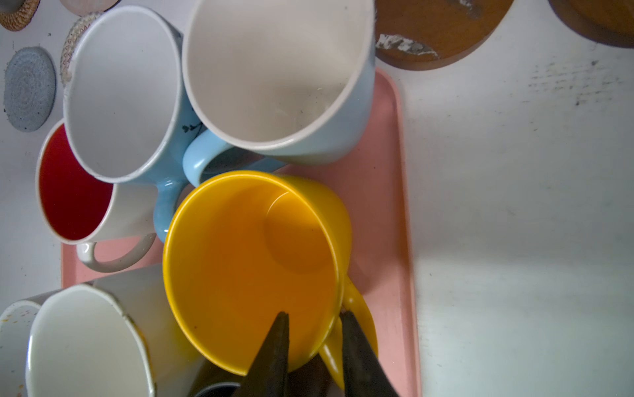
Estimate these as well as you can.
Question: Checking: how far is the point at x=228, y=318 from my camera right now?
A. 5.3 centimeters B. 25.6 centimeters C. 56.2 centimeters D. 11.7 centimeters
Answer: D

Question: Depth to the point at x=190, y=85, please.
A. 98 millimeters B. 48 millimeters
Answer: A

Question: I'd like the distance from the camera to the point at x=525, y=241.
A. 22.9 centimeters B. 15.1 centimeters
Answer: B

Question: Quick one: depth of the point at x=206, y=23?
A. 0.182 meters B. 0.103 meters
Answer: B

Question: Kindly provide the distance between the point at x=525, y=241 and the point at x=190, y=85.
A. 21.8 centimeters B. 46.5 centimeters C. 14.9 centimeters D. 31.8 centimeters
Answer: A

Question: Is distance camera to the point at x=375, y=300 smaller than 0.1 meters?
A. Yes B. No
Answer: B

